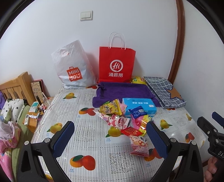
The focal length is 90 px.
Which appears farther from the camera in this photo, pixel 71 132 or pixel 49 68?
pixel 49 68

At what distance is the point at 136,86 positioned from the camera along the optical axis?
606 millimetres

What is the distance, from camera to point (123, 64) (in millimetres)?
528

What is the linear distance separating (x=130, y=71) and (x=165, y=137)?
54.1 cm

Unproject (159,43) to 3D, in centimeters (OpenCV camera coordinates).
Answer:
(40.9, -44.9, 52.8)

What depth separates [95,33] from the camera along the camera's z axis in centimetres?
47.4

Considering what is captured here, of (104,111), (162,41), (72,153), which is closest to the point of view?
(72,153)

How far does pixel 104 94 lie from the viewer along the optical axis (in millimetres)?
522

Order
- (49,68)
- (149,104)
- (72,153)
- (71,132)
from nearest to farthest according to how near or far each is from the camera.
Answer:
(71,132) < (72,153) < (149,104) < (49,68)

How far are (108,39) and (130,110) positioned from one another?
503 millimetres

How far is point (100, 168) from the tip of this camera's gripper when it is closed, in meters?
0.194

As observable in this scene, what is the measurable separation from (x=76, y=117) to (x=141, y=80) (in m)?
0.546

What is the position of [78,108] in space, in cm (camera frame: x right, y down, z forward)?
(-15.9, 5.5, 41.0)

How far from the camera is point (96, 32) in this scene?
1.534 ft

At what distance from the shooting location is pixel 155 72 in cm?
69.2

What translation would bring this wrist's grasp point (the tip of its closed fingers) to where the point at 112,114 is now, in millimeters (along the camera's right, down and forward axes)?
(7, 36, 223)

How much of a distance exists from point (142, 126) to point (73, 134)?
26.6 centimetres

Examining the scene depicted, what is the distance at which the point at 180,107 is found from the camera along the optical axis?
1.494 feet

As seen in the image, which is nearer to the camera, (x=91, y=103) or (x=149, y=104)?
(x=149, y=104)

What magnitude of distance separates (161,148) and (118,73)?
54.8 centimetres

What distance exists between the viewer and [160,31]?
45.7 cm

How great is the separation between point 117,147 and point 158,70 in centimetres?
73.4

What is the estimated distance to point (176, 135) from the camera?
284 millimetres

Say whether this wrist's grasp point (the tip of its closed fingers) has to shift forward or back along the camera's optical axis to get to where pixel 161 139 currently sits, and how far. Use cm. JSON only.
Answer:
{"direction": "back", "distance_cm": 6.2}

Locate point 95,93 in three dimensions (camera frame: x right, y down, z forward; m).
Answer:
(-0.096, -0.021, 0.528)

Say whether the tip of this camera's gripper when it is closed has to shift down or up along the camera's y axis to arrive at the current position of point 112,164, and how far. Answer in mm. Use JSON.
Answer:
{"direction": "down", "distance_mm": 173}

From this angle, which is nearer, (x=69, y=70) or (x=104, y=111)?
(x=104, y=111)
